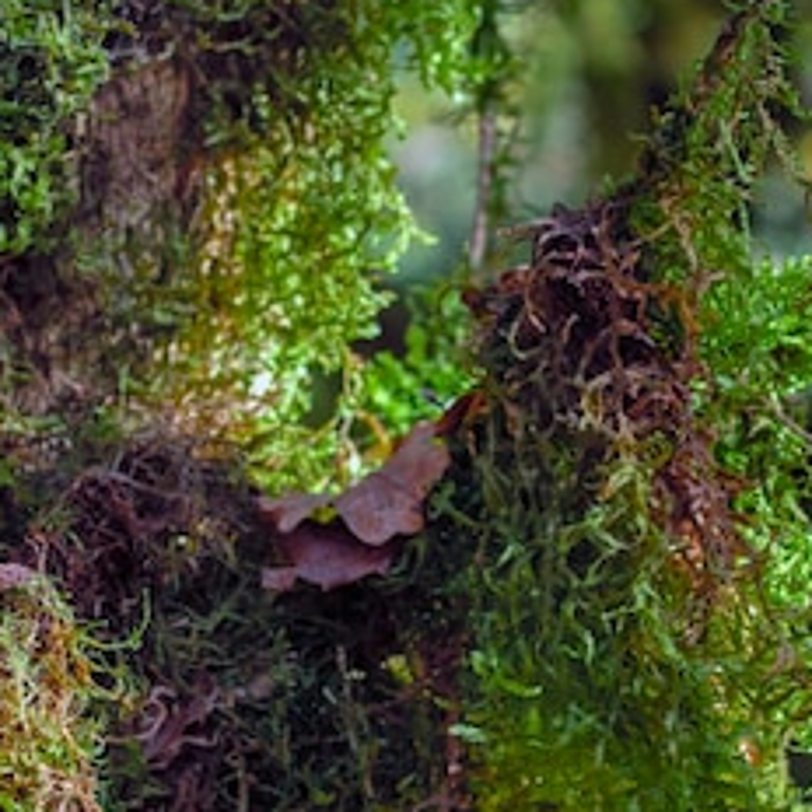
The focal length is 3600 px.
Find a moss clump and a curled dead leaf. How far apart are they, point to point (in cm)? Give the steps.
Moss clump: at (582, 715), depth ≈ 88.2 cm
Curled dead leaf: at (355, 516), depth ≈ 92.6 cm
Gap in the image plane ≈ 7.5 cm
Depth gap = 92.6 - 88.2 = 4.4 cm
Straight-line distance = √(gap in the image plane² + depth gap²) = √(7.5² + 4.4²) = 8.7 cm
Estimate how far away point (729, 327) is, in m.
0.899
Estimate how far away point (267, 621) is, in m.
0.939
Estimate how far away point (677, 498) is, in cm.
89.3
